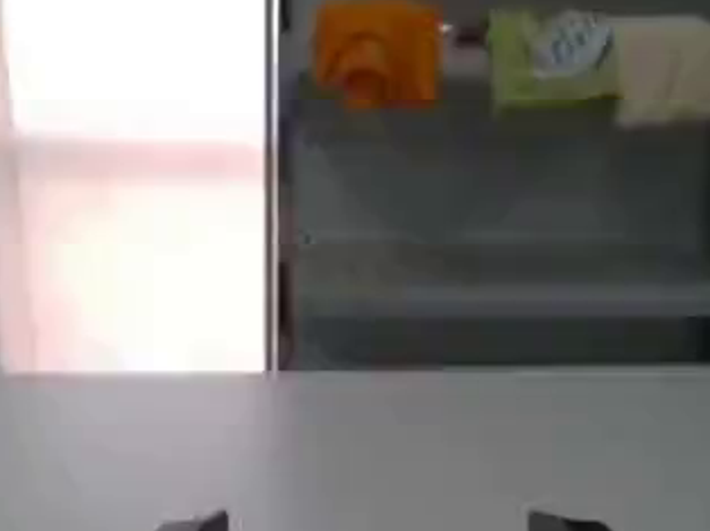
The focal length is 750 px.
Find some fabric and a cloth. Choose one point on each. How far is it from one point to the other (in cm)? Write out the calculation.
Fabric: at (674, 50), depth ~ 111.5 cm
Cloth: at (376, 35), depth ~ 105.2 cm
Difference across the image ~ 45.3 cm
Depth difference = 111.5 - 105.2 = 6.3 cm
Straight-line distance = sqrt(difference across the image**2 + depth difference**2) = sqrt(45.3**2 + 6.3**2) = 45.7 cm
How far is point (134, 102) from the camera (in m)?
1.601
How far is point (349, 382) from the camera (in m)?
0.610
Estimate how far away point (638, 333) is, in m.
1.598
